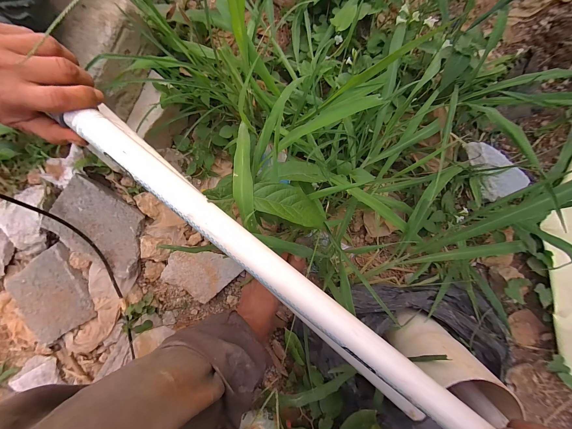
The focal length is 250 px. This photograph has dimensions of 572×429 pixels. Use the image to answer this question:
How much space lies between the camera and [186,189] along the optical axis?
25.2 cm

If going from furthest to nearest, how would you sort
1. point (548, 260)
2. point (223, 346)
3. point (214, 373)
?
point (548, 260) → point (223, 346) → point (214, 373)

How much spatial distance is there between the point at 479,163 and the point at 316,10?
43.1 centimetres

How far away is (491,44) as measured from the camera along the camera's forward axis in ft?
1.10

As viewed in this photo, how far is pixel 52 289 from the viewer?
1.796ft

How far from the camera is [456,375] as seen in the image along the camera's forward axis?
320 mm

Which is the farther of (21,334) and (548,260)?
(21,334)

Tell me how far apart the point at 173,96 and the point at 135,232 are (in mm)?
286

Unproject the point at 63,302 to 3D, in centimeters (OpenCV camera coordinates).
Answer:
(-48.9, 19.4, 54.6)

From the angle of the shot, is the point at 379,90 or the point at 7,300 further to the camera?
the point at 7,300

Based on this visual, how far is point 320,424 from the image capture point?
0.45m

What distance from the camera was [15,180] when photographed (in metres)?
0.57

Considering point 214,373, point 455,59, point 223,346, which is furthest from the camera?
point 455,59

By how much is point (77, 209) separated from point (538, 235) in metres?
0.85

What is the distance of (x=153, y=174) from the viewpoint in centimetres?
25.2

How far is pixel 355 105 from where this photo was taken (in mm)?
276

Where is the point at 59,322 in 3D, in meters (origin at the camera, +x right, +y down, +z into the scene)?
(-0.499, 0.239, 0.547)

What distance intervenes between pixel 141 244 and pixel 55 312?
0.26 meters

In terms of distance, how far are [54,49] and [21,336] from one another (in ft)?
2.18

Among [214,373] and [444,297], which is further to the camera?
[444,297]

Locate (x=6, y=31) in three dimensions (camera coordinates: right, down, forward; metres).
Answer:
(-0.266, -0.174, 0.236)

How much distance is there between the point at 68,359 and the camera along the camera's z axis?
56.9 centimetres

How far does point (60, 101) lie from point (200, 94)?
256 mm
